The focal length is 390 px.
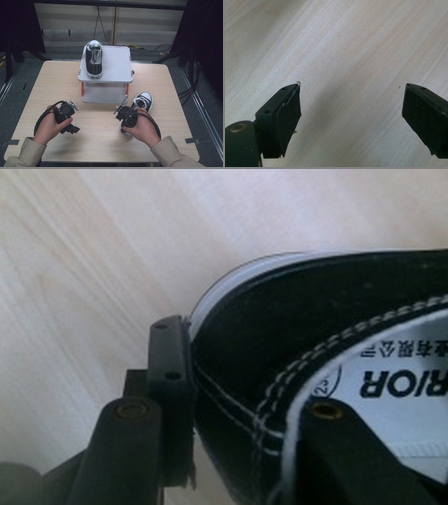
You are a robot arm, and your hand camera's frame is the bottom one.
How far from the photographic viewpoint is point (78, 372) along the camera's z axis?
0.529 ft

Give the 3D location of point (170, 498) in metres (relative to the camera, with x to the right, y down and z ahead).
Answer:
(-0.024, 0.071, 0.173)

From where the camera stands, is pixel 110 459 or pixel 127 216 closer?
pixel 110 459

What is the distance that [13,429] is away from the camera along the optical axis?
162 mm

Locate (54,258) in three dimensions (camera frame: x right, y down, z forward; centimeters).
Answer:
(-7.0, -3.3, 15.4)

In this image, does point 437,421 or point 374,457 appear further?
point 437,421

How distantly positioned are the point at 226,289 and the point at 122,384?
2.42 inches

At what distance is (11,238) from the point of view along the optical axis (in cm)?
15.1

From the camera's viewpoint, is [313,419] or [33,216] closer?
[313,419]

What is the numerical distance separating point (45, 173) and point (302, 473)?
14.6 centimetres

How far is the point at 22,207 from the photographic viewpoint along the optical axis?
0.491 ft

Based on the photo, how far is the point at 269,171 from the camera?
0.515ft

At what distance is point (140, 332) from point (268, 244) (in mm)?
64

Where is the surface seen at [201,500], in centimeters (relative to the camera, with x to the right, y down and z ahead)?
(-1.0, 7.2, 17.4)

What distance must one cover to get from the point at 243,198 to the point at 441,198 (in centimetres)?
7.8

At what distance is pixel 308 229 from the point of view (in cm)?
16.2

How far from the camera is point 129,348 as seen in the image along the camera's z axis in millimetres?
162

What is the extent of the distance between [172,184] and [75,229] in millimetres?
44

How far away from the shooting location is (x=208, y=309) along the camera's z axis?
0.141m

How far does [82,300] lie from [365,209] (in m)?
0.120

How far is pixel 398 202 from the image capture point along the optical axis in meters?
0.164
